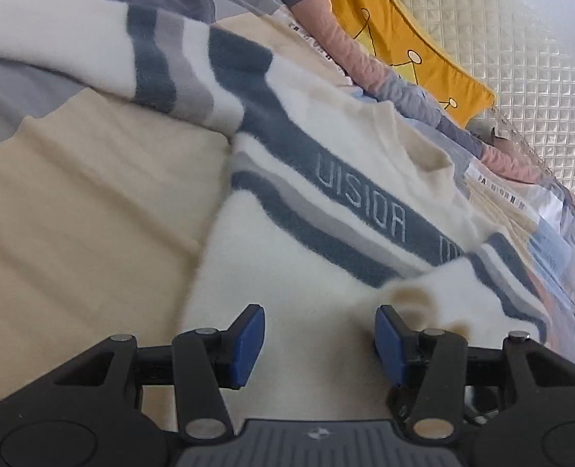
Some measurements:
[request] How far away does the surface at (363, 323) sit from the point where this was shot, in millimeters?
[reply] About 282mm
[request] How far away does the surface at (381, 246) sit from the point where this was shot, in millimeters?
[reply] About 382mm
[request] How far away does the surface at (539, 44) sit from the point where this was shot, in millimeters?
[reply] About 993mm
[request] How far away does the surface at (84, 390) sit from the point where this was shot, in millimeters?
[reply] About 69mm
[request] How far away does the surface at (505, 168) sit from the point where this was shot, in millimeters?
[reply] About 894mm
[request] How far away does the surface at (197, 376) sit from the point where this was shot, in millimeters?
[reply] About 82mm
